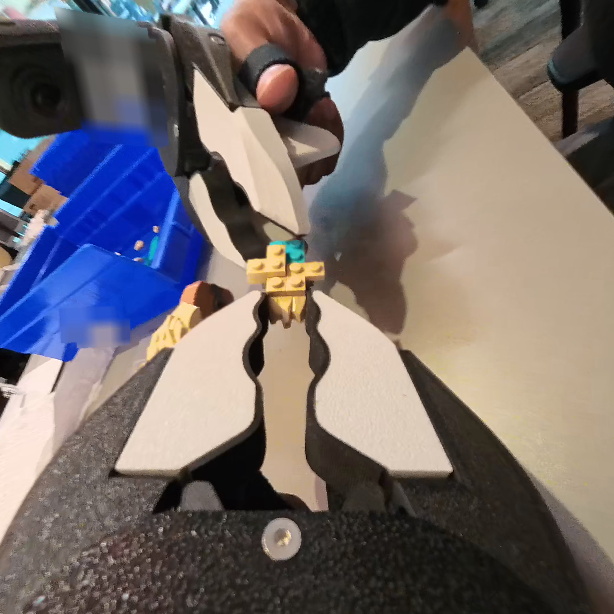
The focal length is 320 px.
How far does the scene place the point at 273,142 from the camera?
0.440ft

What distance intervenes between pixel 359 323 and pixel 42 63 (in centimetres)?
19.0

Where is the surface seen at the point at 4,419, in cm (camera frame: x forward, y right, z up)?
(46.4, -47.5, -17.7)

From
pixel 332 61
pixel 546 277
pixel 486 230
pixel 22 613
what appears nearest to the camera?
pixel 22 613

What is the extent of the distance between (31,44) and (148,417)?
0.599 feet

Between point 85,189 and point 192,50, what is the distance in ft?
1.268

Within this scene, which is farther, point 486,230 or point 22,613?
point 486,230

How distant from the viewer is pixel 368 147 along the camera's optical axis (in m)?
0.273

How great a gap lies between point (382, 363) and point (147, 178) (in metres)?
0.448

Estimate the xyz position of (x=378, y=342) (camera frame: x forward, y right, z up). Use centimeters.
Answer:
(9.8, 2.2, -1.1)

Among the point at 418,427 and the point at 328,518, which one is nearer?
the point at 328,518

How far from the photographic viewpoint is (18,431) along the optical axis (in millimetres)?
324

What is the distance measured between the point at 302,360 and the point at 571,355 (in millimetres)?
130

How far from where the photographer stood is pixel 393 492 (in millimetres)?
61

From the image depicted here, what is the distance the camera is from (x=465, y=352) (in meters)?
0.152

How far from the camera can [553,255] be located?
0.503 ft

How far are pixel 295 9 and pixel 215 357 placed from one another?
0.764 feet

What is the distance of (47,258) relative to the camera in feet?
1.520

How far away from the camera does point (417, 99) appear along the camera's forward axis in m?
0.269

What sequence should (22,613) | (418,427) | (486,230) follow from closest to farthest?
1. (22,613)
2. (418,427)
3. (486,230)

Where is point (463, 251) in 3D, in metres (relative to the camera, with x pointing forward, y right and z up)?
(0.179, 0.084, 0.029)

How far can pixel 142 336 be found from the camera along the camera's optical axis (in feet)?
1.128
